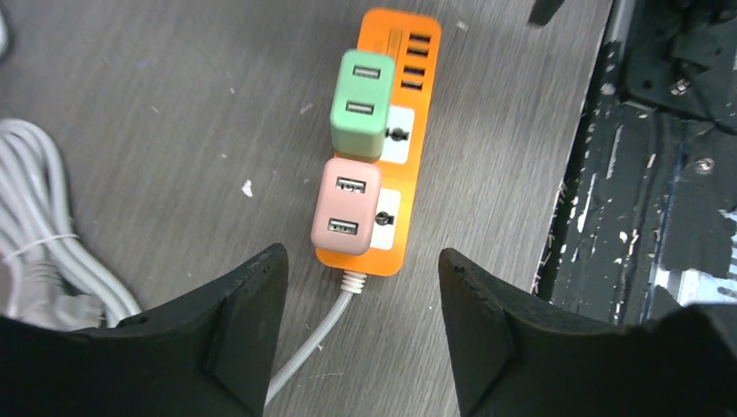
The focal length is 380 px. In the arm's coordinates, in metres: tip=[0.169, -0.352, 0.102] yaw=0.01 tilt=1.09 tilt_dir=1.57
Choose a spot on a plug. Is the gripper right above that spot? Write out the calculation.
Plug: pixel (351, 177)
Where the gripper would land: (361, 258)
Gap right in the image ≈ -0.005 m
Gap up in the image ≈ 0.034 m
Image right, in the arm's axes = (cos(yaw), sin(yaw)) = (cos(0.01), sin(0.01)) = (1.000, 0.010)
Image up, in the arm's axes = (-sin(yaw), cos(yaw)) = (-0.010, 1.000)
Move = gap right × image right + gap up × image up = -0.005 × (1.000, 0.010) + 0.034 × (-0.010, 1.000) = (-0.005, 0.034) m
Goal = tip + move = (0.169, -0.352) + (-0.005, 0.034) = (0.164, -0.318) m
Distance to move = √((-0.005)² + 0.034²) = 0.034 m
Lined up (within 0.02 m)? 0.034 ≥ 0.02, so no
